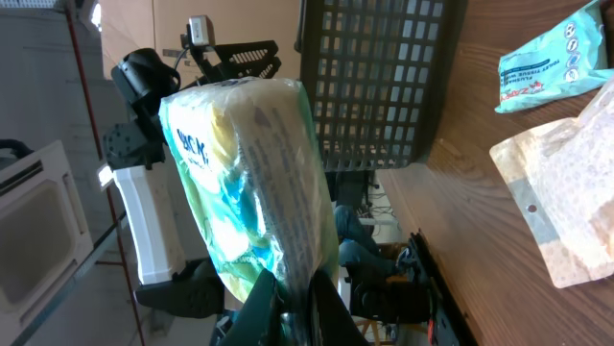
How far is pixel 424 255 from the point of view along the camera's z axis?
0.578m

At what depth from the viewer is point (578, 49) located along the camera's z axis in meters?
0.281

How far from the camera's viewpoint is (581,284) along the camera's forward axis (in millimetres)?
280

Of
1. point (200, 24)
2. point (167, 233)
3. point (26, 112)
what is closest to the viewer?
point (200, 24)

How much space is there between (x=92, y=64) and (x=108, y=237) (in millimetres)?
1943

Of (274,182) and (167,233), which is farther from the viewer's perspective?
(167,233)

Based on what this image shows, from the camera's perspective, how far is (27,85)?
116.23 inches

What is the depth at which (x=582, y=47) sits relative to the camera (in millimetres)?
277

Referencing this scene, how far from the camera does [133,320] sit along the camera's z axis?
423.8 cm

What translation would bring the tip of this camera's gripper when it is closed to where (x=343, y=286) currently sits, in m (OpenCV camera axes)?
(0.064, 0.150, 0.405)

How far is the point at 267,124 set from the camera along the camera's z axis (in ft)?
0.249

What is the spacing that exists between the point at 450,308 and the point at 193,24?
1.848 feet

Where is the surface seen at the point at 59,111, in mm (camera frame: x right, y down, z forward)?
(-2546, -619, 3198)

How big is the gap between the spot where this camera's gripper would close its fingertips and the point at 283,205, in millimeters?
31

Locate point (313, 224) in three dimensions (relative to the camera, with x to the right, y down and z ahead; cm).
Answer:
(0.2, 1.4, 8.4)

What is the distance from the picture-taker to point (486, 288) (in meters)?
0.407

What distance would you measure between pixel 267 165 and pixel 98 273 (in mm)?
4544

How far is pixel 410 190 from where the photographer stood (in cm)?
69.3

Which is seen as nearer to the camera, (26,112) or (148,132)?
(148,132)

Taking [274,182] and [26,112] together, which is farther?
[26,112]

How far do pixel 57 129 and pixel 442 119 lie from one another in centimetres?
385.2

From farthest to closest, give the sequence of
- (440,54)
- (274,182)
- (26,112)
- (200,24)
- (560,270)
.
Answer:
1. (26,112)
2. (440,54)
3. (200,24)
4. (560,270)
5. (274,182)

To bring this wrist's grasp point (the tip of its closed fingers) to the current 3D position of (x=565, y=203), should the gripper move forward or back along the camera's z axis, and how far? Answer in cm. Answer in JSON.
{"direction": "forward", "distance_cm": 17.4}

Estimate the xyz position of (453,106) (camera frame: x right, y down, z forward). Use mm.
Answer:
(258, -113, 537)

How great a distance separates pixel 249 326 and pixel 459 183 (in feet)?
1.669

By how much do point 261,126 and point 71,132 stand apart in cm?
409.8

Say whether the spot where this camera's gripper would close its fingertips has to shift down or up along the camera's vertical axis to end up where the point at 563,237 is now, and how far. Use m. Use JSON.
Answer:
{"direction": "down", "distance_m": 0.025}
